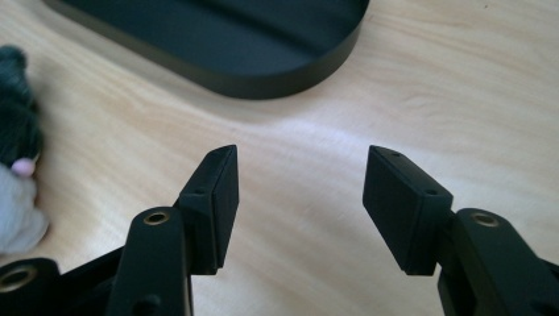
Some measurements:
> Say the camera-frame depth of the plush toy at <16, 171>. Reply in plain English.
From the lens, the plush toy at <16, 171> is about 161 mm away.
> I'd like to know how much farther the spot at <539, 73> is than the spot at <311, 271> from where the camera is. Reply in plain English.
Along the optical axis, the spot at <539, 73> is offset behind the spot at <311, 271> by 33 mm.
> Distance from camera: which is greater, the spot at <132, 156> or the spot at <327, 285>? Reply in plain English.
Measured from the camera, the farther of the spot at <132, 156> and the spot at <327, 285> is the spot at <132, 156>.
